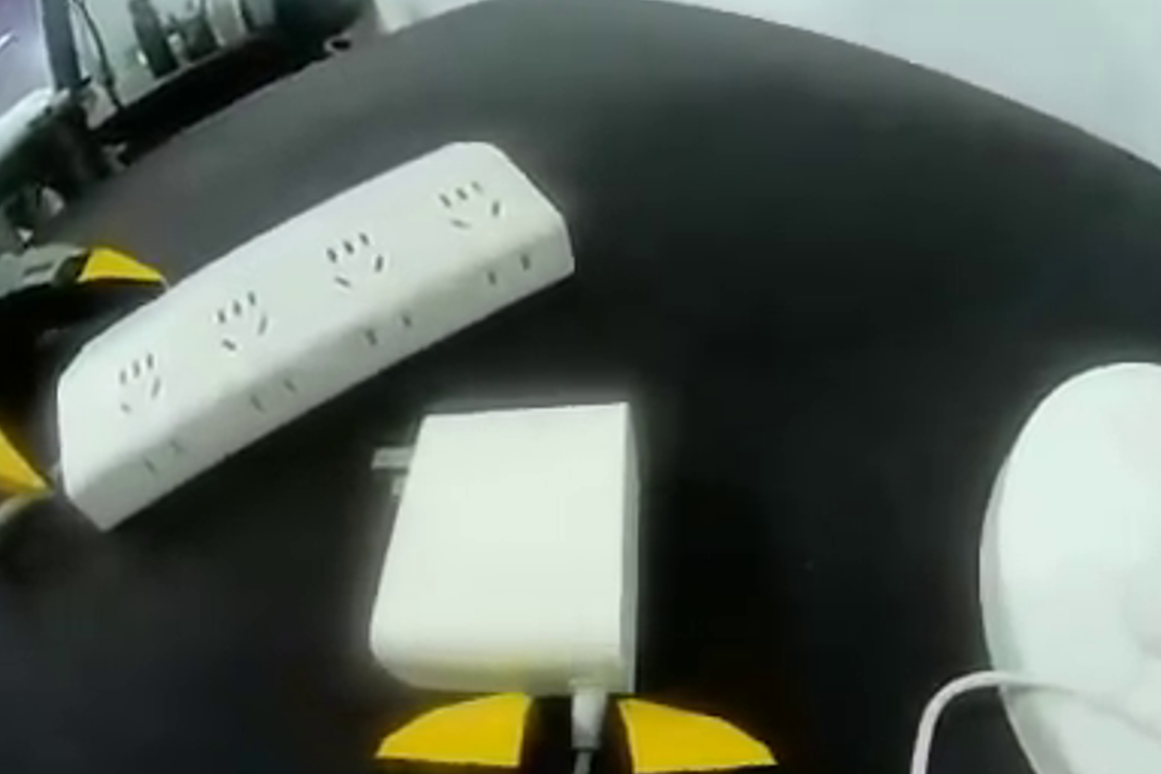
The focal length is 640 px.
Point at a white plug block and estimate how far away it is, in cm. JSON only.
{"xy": [506, 591], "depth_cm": 12.0}
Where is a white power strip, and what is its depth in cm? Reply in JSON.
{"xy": [445, 237], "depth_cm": 20.8}
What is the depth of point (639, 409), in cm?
18.2
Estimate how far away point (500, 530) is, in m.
0.129
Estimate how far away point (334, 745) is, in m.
0.128
